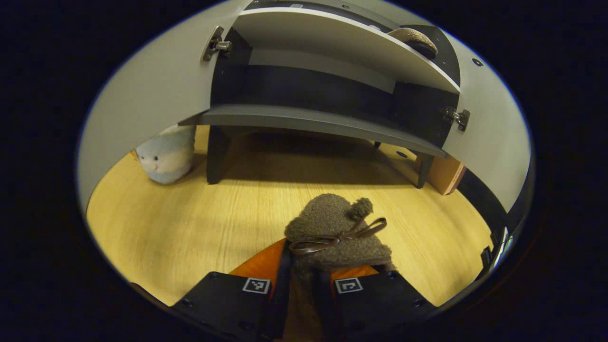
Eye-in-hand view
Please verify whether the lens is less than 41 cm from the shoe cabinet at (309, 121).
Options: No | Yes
Yes

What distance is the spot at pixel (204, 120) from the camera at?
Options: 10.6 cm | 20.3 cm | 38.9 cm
20.3 cm

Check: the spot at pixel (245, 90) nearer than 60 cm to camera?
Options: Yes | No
Yes

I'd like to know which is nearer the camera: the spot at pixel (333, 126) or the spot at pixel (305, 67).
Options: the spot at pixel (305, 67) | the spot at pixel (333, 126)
the spot at pixel (333, 126)

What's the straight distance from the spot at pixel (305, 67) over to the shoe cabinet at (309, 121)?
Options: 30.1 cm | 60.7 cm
30.1 cm

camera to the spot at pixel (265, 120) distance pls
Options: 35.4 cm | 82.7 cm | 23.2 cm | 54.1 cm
23.2 cm

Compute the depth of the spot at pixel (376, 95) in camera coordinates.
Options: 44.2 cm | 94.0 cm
44.2 cm

